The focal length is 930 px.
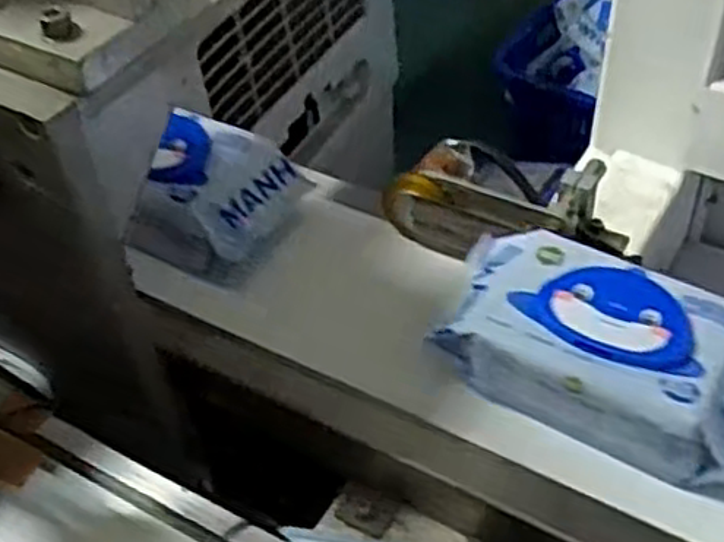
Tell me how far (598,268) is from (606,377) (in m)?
0.078

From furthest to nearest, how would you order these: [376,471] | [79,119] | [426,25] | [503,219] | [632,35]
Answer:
[426,25] → [632,35] → [503,219] → [376,471] → [79,119]

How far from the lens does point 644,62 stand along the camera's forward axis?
31.69 inches

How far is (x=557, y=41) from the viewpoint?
1.841 meters

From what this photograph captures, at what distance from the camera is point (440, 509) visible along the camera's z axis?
61.4cm

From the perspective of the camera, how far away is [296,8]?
133.7cm

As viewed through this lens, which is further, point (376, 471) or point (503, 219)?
point (503, 219)

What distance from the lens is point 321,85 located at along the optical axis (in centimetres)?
144.5

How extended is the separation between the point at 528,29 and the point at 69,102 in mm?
1515

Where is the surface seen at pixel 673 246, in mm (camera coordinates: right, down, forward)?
(337, -27, 991)

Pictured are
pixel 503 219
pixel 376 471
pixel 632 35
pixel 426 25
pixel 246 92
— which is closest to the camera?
pixel 376 471

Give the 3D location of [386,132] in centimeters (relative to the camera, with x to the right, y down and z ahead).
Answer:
(4.4, -24.6, 164.0)

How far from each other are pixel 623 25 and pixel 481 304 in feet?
1.101

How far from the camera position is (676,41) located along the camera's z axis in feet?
2.546

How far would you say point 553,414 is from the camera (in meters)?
0.573

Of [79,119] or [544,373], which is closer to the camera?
[79,119]

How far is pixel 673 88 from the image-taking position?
0.802 meters

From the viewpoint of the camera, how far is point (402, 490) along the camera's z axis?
620mm

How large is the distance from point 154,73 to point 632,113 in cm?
49.6

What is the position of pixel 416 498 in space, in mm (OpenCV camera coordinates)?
(36, 152, 617)

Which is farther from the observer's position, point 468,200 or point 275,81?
point 275,81

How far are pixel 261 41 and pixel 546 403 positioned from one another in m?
0.856

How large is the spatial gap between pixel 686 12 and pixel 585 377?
1.209 ft
